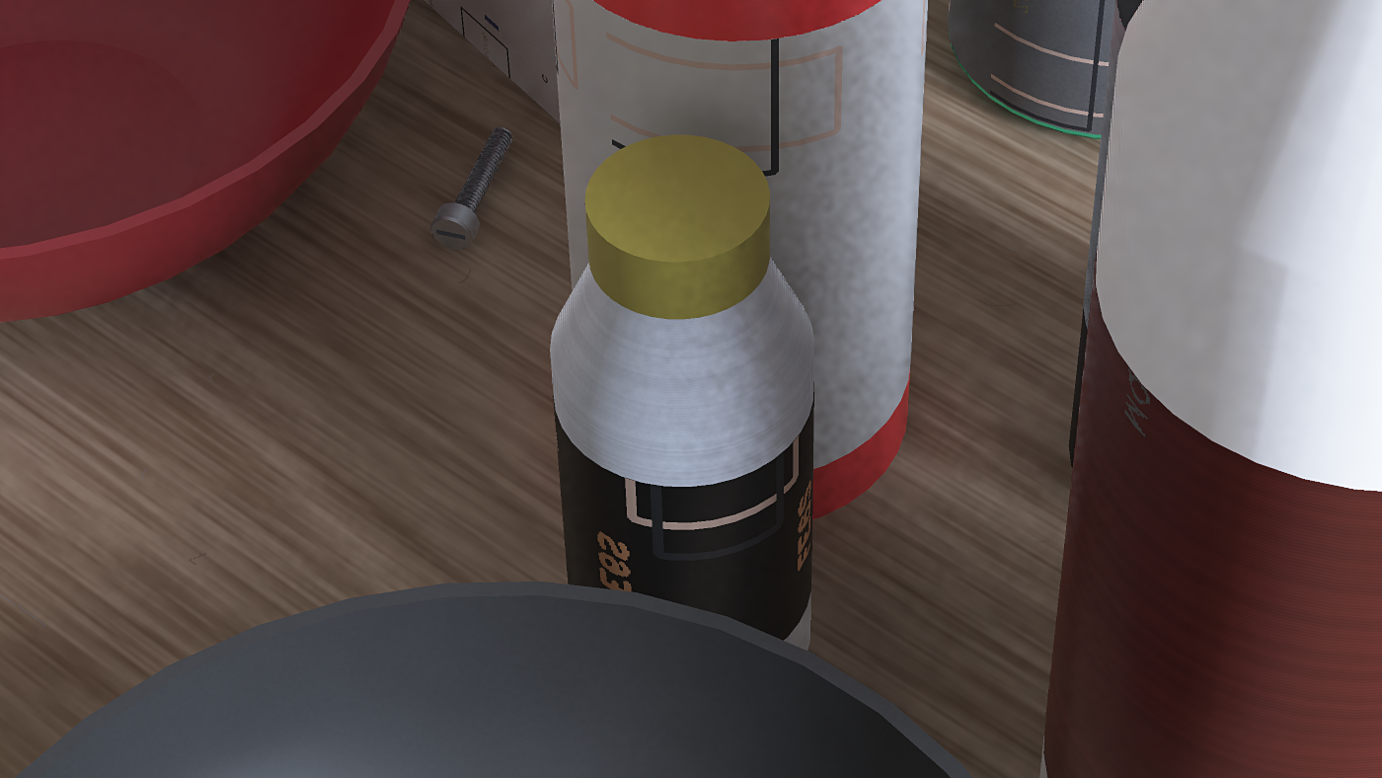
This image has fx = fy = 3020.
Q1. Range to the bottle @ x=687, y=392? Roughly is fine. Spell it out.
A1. Forty-nine centimetres.

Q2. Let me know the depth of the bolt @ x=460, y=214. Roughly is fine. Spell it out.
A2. Sixty-four centimetres.

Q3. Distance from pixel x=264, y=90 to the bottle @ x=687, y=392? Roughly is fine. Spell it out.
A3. Twenty-one centimetres.

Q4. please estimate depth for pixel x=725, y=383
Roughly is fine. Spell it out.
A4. Fifty centimetres.

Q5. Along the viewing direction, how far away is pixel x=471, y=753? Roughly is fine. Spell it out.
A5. Fifty-two centimetres.

